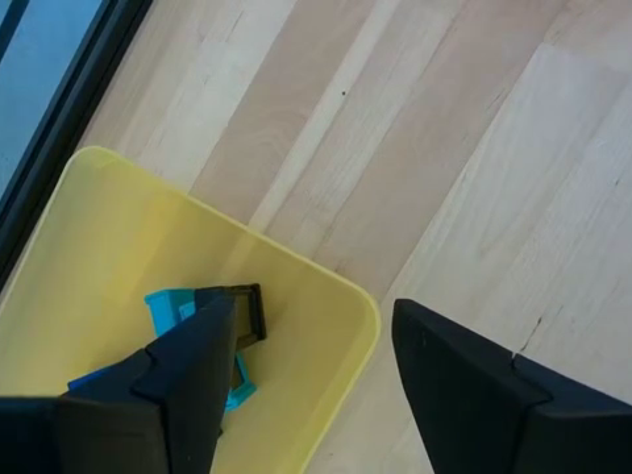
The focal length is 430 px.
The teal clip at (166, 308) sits 15.3 cm from the gripper's fingertips.
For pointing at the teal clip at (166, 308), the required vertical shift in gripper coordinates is down.
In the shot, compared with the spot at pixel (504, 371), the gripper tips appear higher.
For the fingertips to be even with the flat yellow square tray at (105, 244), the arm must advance 18.2 cm.
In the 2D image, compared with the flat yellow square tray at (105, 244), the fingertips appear lower.
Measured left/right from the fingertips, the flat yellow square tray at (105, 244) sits 12.8 cm left.
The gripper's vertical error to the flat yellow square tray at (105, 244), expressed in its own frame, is 4.8 cm down.
